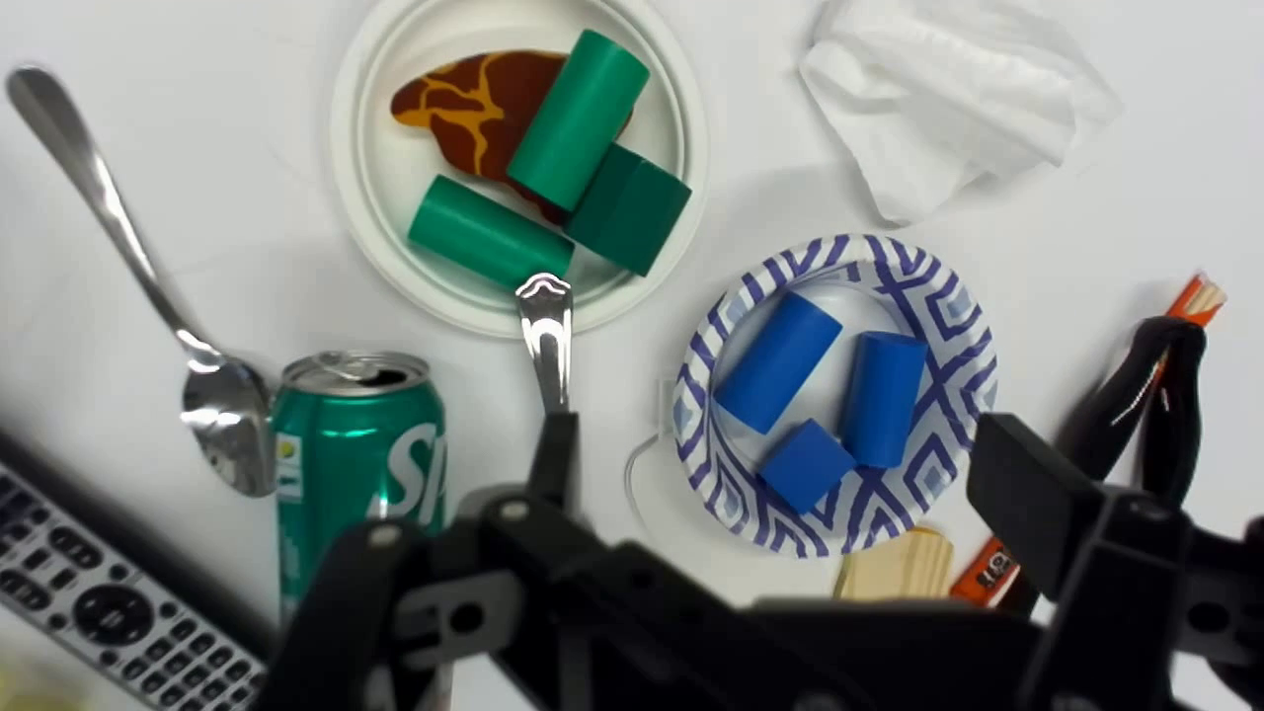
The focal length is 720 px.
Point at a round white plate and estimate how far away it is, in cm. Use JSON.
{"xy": [875, 282], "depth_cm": 34.3}
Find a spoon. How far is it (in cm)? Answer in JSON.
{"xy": [225, 391], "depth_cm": 30.8}
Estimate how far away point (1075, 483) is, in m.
0.126
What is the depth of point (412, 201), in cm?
30.3
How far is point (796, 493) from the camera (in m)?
0.355
